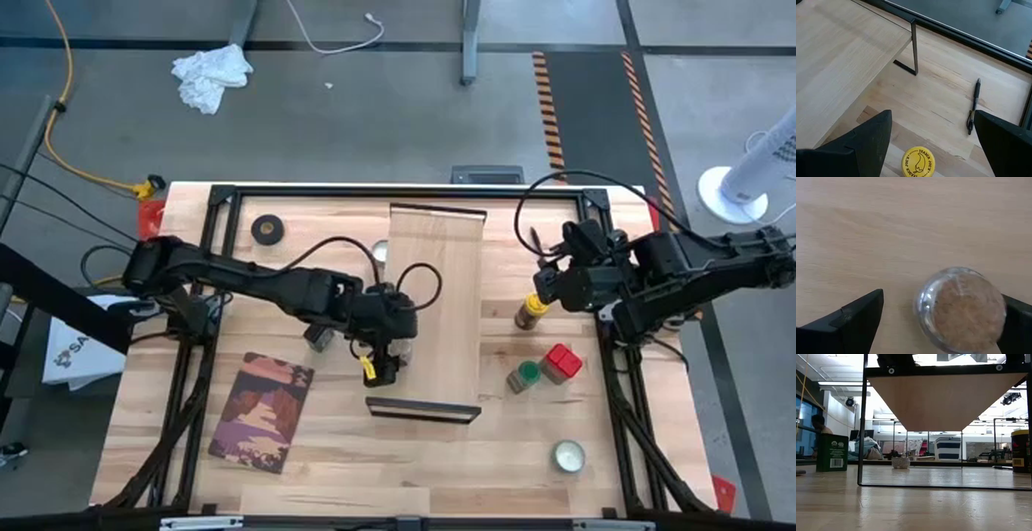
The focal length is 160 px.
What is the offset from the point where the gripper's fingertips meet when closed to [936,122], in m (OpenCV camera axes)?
(0.036, 0.058, 0.248)

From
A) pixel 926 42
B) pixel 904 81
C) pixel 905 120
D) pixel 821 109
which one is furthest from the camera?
pixel 926 42

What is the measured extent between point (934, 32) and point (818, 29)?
0.957ft

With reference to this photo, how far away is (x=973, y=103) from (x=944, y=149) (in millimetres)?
125

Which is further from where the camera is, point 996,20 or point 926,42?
point 996,20

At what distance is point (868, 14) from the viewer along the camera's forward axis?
0.294 metres

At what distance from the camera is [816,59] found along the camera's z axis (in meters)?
0.258

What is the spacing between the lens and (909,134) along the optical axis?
0.348 metres

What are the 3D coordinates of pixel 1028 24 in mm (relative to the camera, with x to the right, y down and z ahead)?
(1078, -598, 1447)

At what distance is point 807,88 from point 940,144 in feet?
0.869

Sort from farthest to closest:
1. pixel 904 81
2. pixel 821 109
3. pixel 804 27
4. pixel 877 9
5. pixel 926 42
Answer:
pixel 877 9, pixel 926 42, pixel 904 81, pixel 804 27, pixel 821 109

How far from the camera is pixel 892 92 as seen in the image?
1.278 feet

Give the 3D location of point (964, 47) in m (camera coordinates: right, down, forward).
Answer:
(0.139, -0.112, 0.434)

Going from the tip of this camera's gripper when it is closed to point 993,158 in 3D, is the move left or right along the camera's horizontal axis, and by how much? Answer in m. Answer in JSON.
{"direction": "right", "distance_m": 0.028}

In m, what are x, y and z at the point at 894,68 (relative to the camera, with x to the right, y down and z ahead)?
(-0.051, -0.053, 0.416)

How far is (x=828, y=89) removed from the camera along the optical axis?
0.237 meters

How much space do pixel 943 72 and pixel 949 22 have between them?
1267 mm

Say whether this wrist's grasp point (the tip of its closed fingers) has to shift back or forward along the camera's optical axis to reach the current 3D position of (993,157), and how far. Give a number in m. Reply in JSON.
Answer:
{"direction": "back", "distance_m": 0.027}

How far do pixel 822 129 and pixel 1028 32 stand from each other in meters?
1.772

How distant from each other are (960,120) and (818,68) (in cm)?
29.4

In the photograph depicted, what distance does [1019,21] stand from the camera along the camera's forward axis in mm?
1471

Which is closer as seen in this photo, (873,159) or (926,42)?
(873,159)

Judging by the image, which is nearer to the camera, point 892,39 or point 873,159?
point 873,159

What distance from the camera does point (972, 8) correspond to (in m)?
1.562

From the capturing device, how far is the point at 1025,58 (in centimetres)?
39.8

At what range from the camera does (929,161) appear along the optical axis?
228 millimetres

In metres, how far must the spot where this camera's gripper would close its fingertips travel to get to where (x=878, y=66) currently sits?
0.166
